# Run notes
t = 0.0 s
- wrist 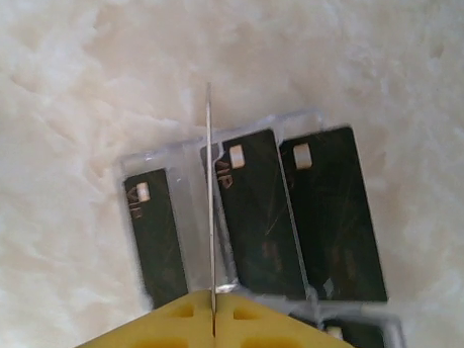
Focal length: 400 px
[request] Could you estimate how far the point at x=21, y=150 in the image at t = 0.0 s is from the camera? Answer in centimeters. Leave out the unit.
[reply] 24.6
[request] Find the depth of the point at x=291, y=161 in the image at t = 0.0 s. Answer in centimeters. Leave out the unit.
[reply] 20.3
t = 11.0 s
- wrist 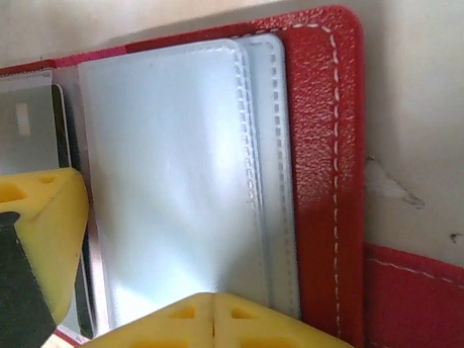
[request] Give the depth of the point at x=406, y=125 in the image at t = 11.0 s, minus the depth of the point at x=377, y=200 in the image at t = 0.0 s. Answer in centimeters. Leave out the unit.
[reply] -25.2
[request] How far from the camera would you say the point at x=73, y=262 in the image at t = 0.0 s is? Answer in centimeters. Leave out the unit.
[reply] 25.1
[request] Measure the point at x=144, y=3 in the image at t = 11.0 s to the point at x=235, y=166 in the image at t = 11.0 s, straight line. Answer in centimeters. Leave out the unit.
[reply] 4.9
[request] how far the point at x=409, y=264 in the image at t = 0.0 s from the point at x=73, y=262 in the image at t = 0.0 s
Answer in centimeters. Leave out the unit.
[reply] 25.3
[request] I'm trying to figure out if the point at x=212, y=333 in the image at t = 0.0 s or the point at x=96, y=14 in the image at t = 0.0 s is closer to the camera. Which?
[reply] point at x=212, y=333 in the image at t = 0.0 s
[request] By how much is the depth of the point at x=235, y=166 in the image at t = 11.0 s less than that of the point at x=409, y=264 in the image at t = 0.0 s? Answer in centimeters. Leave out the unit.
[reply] 24.1
